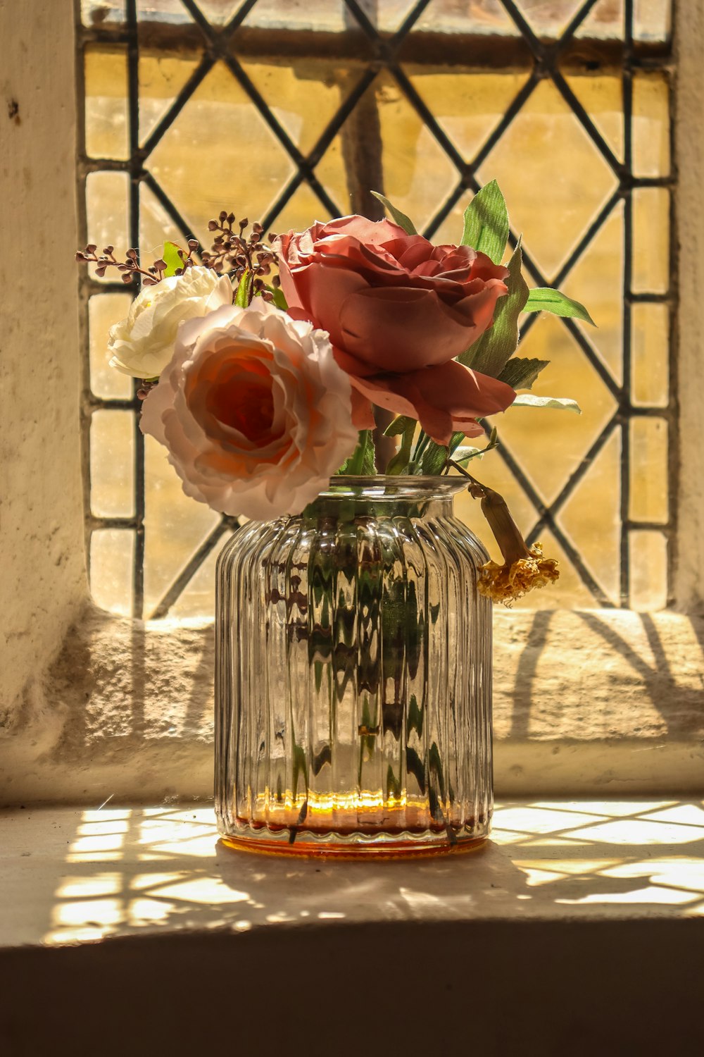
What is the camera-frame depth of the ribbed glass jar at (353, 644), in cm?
114.1
